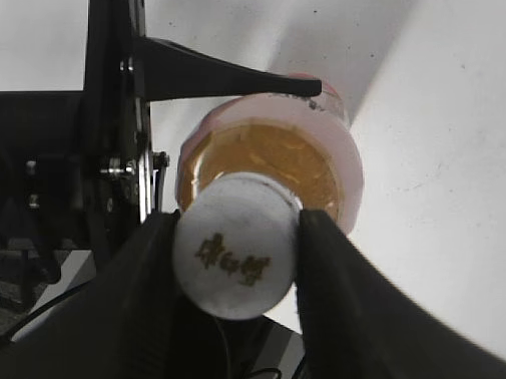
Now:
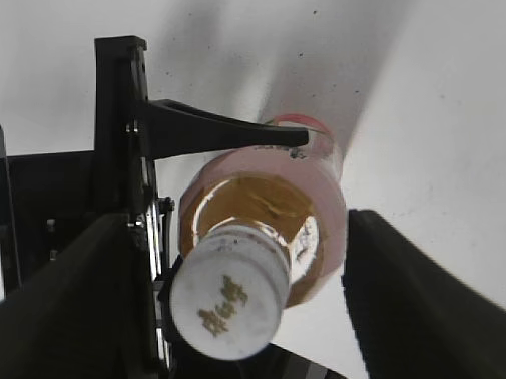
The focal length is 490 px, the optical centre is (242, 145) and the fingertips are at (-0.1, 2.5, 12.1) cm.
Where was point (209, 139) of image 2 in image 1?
[214, 84]
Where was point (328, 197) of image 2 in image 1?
[346, 154]
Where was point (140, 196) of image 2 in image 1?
[133, 143]
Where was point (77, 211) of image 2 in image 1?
[61, 153]
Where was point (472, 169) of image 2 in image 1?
[486, 146]
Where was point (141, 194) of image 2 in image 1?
[134, 142]
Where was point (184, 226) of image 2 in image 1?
[185, 174]
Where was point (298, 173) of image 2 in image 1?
[316, 125]
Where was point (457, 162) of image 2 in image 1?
[472, 137]
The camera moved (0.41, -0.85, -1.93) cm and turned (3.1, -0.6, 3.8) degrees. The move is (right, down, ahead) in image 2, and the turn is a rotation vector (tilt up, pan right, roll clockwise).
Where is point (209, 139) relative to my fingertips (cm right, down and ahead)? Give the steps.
Match in image 1: (214, 84)
Lens distortion: small
Without the rotation = (214, 84) rotated by (-3.1, 0.6, -3.8) degrees = (216, 113)
Disparity in y = 113 - 139 = -26 px
Pixels from centre = 113 - 145 = -32 px
Depth = (focal length * move down - pixels from centre * move ahead) / disparity = (490 * (-0.85) - (-32) * (-1.93)) / (-26) = (-416.5 - 61.76) / (-26) = -478.26 / (-26) = 18.4 cm
Right of the camera = (x - centre x) * depth / focal length = (209 - 242) * 18.4 / 490 = -1.2 cm
Down from the camera = (y - centre y) * depth / focal length = (139 - 145) * 18.4 / 490 = -0.2 cm
From the fingertips = (right, down, depth) - fingertips = (-1.2, -0.2, 18.4) - (-0.1, 2.5, 12.1) = (-1.1, -2.7, 6.3) cm
Between the fingers? no
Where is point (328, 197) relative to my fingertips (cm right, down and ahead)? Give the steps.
Match in image 1: (346, 154)
Lens distortion: small
Without the rotation = (346, 154) rotated by (-3.1, 0.6, -3.8) degrees = (353, 173)
Disparity in x = 353 - 328 = 25 px
Pixels from centre = 353 - 242 = 111 px
Depth = (focal length * move right - pixels from centre * move ahead) / disparity = (490 * 0.41 - 111 * (-1.93)) / 25 = (200.9 - (-214.23)) / 25 = 415.13 / 25 = 16.6 cm
Right of the camera = (x - centre x) * depth / focal length = (328 - 242) * 16.6 / 490 = 2.9 cm
Down from the camera = (y - centre y) * depth / focal length = (197 - 145) * 16.6 / 490 = 1.8 cm
From the fingertips = (right, down, depth) - fingertips = (2.9, 1.8, 16.6) - (-0.1, 2.5, 12.1) = (3.0, -0.7, 4.5) cm
Between the fingers? no
